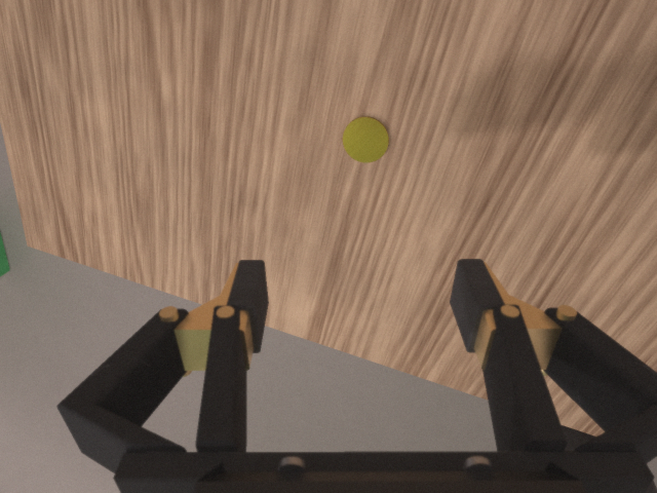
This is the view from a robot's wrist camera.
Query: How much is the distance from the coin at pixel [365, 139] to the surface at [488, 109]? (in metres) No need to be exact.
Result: 0.06
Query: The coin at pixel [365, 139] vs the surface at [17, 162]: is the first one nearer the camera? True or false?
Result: true
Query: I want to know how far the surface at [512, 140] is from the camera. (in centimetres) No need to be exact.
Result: 21
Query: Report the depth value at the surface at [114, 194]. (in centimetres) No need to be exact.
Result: 28
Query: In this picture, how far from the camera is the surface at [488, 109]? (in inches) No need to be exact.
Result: 8
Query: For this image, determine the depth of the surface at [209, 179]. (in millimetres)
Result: 261
